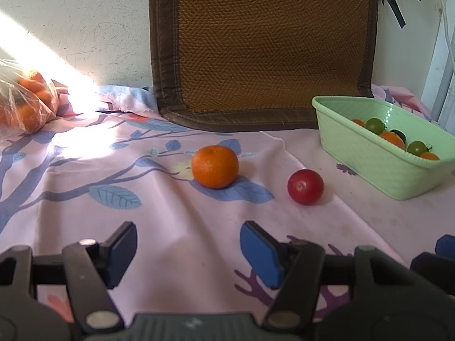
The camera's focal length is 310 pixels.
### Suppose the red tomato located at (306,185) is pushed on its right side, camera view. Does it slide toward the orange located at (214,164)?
yes

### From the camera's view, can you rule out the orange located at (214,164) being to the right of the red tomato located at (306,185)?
yes

